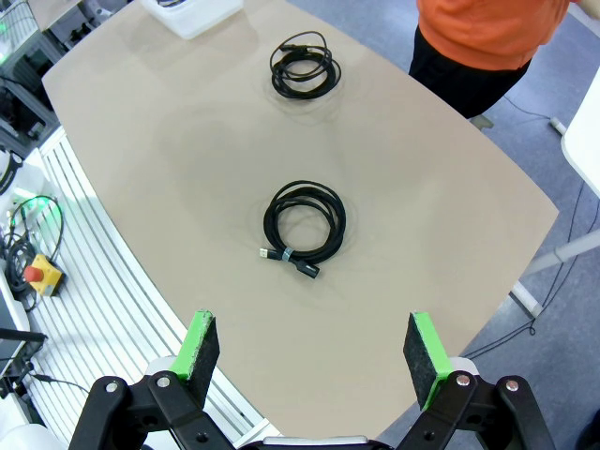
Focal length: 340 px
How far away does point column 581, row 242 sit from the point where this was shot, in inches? approximately 30 in
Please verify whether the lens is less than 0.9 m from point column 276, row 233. yes
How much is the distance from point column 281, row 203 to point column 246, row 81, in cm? approximately 28 cm
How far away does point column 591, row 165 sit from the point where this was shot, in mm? approximately 527 mm
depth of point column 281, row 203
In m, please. approximately 0.53 m
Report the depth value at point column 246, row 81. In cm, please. approximately 62 cm
